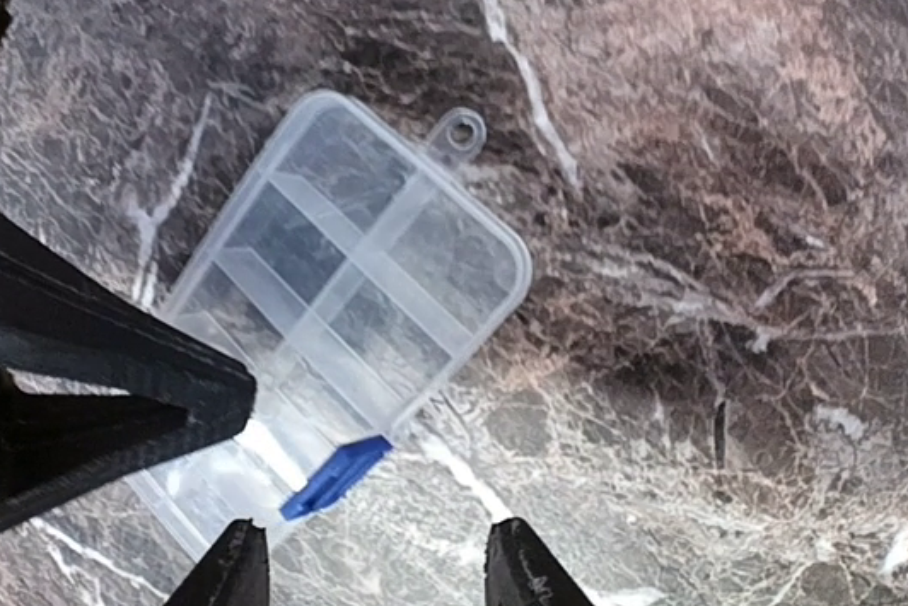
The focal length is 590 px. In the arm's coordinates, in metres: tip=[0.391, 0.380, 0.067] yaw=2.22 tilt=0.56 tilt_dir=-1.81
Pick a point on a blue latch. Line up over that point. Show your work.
Blue latch: at (347, 466)
Where the gripper would land: (452, 452)
Offset right in the picture ≈ -0.014 m
Offset up in the picture ≈ 0.006 m, ignoring height (the point only appears below the landing spot because of the viewpoint)
Picture right, in the arm's axes = (cos(yaw), sin(yaw)) = (cos(2.22), sin(2.22)) = (-0.605, 0.797)
Picture up, in the arm's axes = (-sin(yaw), cos(yaw)) = (-0.797, -0.605)
Move = offset right * picture right + offset up * picture up = -0.014 * (-0.605, 0.797) + 0.006 * (-0.797, -0.605) = (0.004, -0.015) m
New position = tip + move = (0.391, 0.380) + (0.004, -0.015) = (0.395, 0.365) m
Length of the move = sqrt(0.004^2 + (-0.015)^2) = 0.016 m
Lined up to begin with (within 0.02 m)? 0.016 < 0.02, so yes
